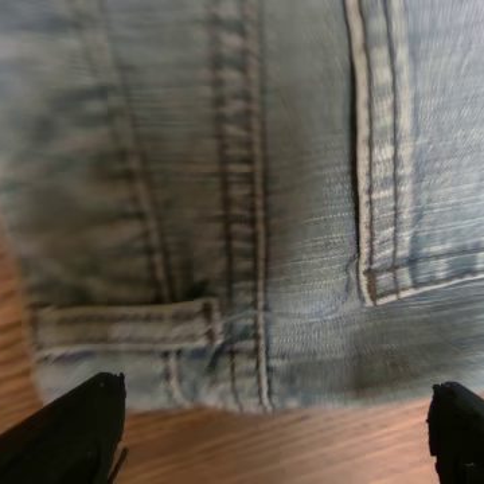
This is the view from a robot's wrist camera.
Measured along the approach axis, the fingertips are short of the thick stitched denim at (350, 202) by 34mm.
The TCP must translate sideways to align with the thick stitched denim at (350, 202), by 18mm to the right.
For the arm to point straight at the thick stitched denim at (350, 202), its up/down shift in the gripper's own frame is 32mm up.
